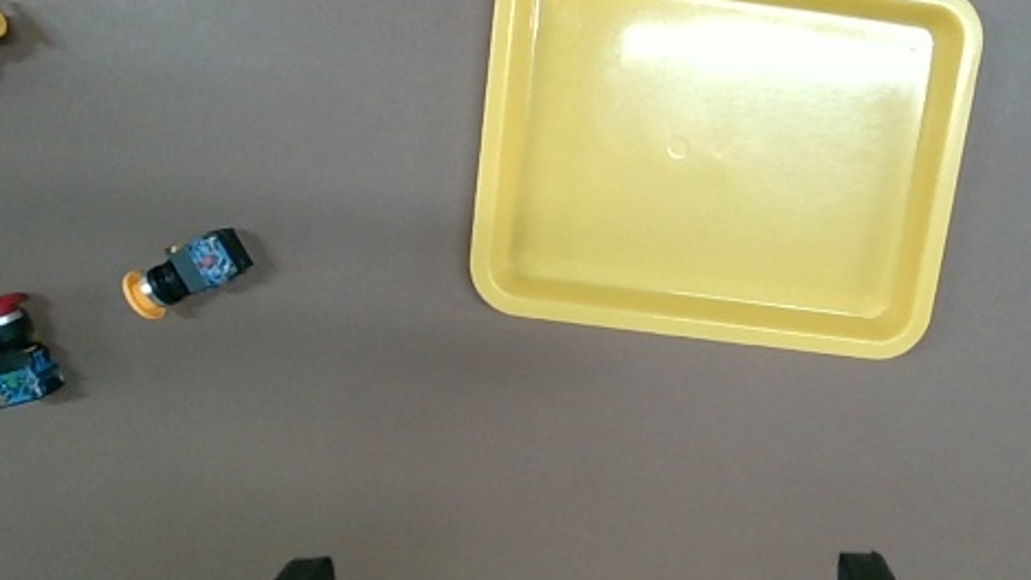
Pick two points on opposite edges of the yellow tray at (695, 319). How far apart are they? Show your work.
Real span ~ 33.4 cm
Opposite edges: (482, 117), (957, 180)
Apparent span = sqrt((957 - 482)**2 + (180 - 117)**2) = 479 px
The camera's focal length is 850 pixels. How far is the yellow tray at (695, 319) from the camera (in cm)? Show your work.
Depth = focal length * real span / apparent span = 850 * 33.4 / 479 = 59.3 cm
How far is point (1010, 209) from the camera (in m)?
0.624
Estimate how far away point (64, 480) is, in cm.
65.9
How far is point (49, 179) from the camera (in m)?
0.619
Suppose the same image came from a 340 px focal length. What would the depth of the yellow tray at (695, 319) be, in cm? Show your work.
Depth = focal length * real span / apparent span = 340 * 33.4 / 479 = 23.7 cm
